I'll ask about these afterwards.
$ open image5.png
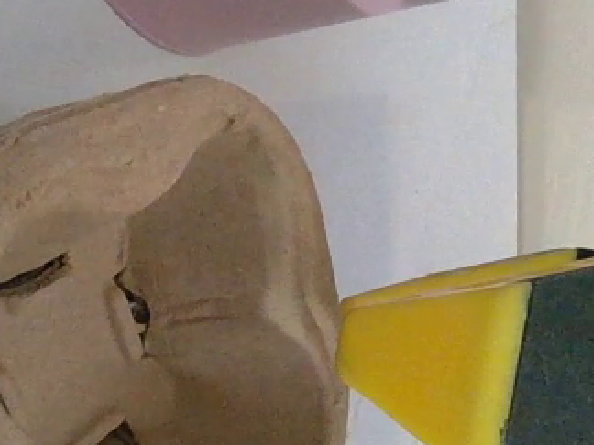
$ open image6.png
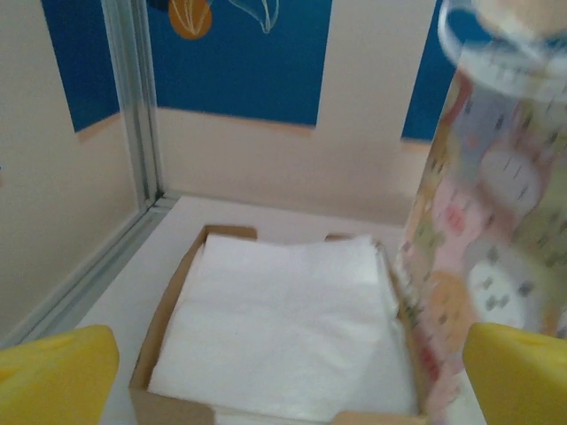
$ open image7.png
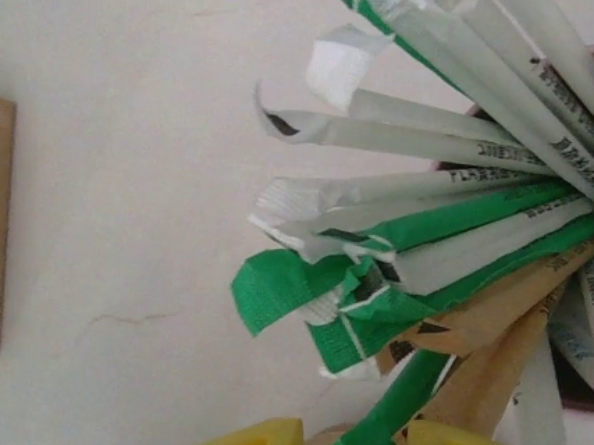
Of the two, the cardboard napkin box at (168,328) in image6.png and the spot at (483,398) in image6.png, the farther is the cardboard napkin box at (168,328) in image6.png.
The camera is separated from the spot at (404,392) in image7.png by 0.11 m.
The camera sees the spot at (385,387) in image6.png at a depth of 0.28 m.
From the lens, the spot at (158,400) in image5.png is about 0.17 m away.
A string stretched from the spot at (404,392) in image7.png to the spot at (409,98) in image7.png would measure 0.24 m.
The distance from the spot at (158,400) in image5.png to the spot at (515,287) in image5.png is 0.09 m.
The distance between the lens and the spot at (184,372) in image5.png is 0.17 m.
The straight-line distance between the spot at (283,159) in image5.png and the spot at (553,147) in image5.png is 0.49 m.
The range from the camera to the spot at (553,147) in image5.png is 0.60 m.
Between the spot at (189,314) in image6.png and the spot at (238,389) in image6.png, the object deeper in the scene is the spot at (189,314) in image6.png.
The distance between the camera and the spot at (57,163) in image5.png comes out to 0.10 m.
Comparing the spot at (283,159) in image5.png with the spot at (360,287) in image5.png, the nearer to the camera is the spot at (283,159) in image5.png.
